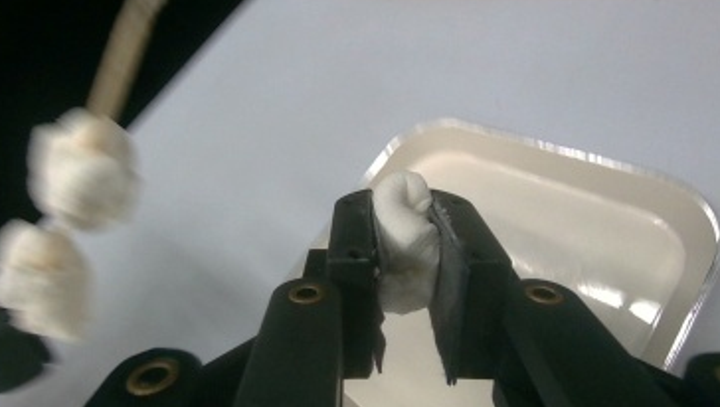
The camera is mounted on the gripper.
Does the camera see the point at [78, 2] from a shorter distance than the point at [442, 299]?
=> nope
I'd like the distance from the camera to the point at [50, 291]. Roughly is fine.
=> 11 centimeters.
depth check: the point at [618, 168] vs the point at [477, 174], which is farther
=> The point at [477, 174] is further.
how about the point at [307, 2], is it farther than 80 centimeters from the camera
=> nope
